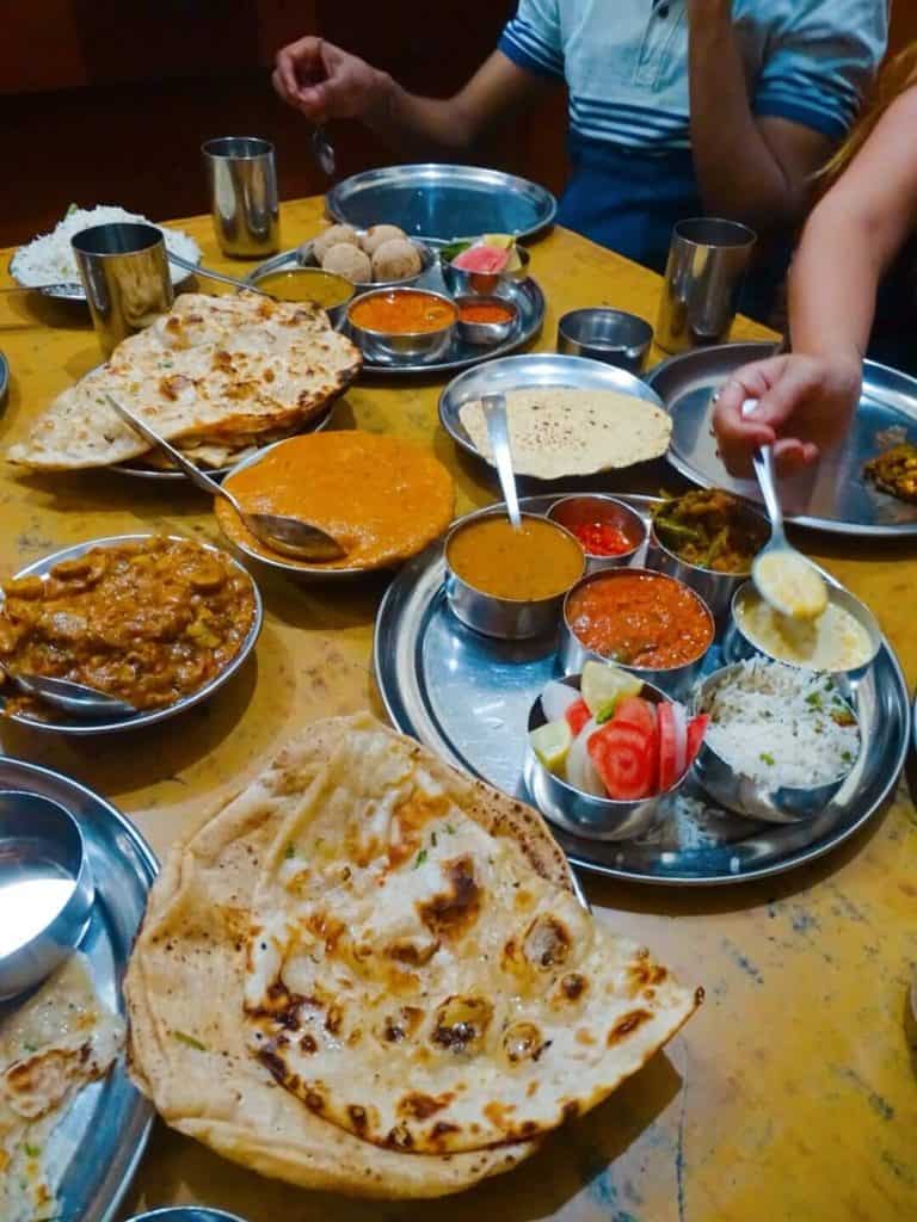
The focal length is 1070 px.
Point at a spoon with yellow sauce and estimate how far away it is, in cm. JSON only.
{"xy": [779, 553], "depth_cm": 68.5}
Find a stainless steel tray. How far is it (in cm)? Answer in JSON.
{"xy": [459, 349], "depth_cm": 95.7}
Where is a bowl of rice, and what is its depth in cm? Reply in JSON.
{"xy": [61, 258], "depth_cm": 99.6}
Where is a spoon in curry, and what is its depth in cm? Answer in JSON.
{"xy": [258, 524], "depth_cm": 69.3}
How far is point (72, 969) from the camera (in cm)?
50.6
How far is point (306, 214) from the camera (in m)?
1.195
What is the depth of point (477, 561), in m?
0.697
